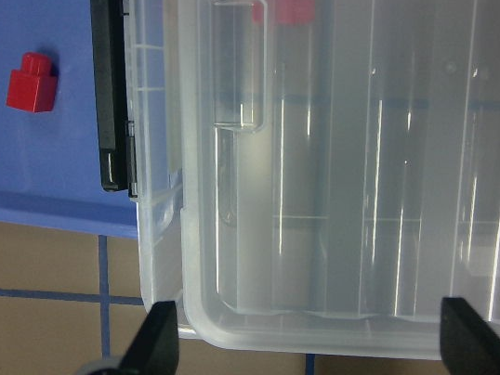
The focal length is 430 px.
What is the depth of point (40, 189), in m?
0.48
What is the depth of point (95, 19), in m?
0.30
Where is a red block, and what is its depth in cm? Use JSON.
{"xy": [32, 87], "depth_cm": 42.9}
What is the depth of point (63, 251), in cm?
49.2
